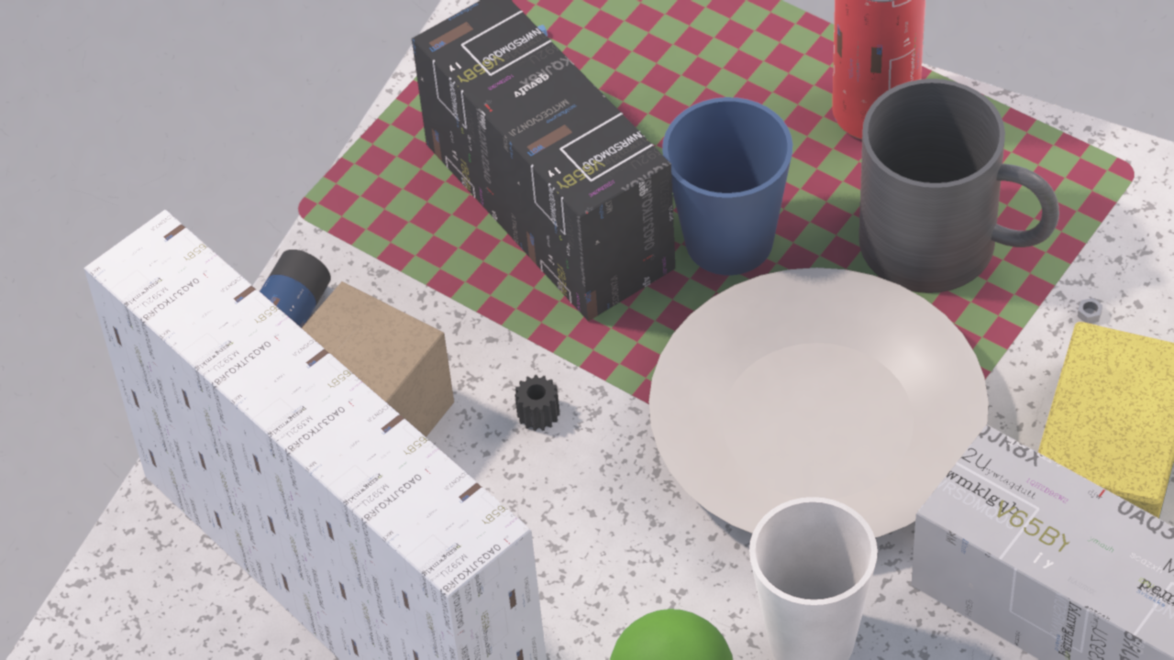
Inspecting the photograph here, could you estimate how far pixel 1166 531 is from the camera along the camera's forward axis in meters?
1.632

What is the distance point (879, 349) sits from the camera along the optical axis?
1793 millimetres

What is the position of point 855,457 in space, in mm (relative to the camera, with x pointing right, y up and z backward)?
(151, -72, -1752)

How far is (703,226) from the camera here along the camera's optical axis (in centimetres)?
179.7

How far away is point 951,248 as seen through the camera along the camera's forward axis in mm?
1791

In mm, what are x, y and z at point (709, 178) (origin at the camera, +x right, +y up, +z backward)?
(73, 90, -1845)

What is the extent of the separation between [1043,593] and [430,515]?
336 millimetres

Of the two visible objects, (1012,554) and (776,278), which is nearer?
(1012,554)

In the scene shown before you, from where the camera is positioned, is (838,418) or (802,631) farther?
(838,418)

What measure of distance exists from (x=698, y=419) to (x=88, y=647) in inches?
14.31

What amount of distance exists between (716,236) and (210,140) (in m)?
1.430

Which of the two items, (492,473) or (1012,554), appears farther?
(492,473)

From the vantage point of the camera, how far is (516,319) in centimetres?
182.7

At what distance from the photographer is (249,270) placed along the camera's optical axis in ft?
10.000

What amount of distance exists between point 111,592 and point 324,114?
1.481m

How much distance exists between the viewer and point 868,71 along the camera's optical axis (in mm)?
1838

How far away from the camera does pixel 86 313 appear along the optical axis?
9.931 feet
